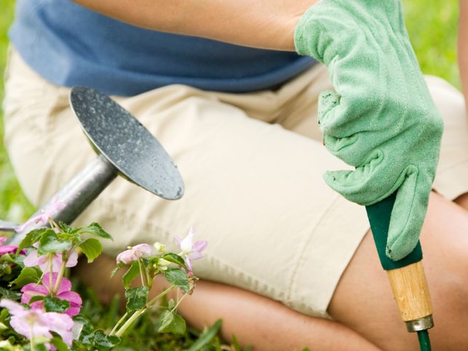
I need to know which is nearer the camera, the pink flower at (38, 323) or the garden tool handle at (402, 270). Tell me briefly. Should be the pink flower.
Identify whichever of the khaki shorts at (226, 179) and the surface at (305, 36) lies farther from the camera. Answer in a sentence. The khaki shorts at (226, 179), it's more distant.
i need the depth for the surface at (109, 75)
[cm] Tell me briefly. 131.2 centimeters, roughly.
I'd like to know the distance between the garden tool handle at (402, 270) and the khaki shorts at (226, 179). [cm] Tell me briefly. ~28.1 centimeters
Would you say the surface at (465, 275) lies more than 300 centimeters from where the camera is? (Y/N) N
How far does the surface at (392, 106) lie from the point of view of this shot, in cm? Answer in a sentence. I'd say 102.0 centimeters.
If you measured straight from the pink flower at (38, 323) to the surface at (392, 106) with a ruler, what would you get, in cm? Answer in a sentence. That's roughly 31.4 centimeters.
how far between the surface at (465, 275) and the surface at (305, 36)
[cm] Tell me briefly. Looks like 29.4 centimeters.
